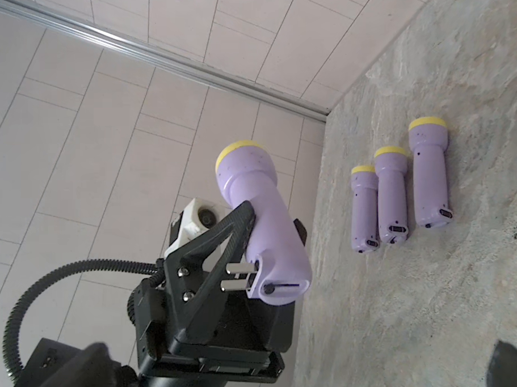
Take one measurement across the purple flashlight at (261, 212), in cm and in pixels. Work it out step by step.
Actual size ≈ 12.5 cm
Edges: (242, 141), (285, 303)
Apparent size = √((285 - 242)² + (303 - 141)²) = 168 px
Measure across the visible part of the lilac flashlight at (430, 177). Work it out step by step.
Actual size ≈ 12.6 cm
Edges: (427, 116), (434, 227)
Apparent size = √((434 - 427)² + (227 - 116)²) = 111 px
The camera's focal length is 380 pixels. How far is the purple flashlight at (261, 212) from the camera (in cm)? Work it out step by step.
Distance from the camera = focal length · actual size / apparent size = 380 · 12.5 / 168 = 28.3 cm
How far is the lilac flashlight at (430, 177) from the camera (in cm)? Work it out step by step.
Distance from the camera = focal length · actual size / apparent size = 380 · 12.6 / 111 = 43.1 cm
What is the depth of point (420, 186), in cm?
44.9
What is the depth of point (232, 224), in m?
0.27
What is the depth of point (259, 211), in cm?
26.8
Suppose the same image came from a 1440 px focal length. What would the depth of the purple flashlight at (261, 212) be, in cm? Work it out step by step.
Distance from the camera = focal length · actual size / apparent size = 1440 · 12.5 / 168 = 107.1 cm
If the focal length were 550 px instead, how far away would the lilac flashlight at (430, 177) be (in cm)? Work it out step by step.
Distance from the camera = focal length · actual size / apparent size = 550 · 12.6 / 111 = 62.4 cm
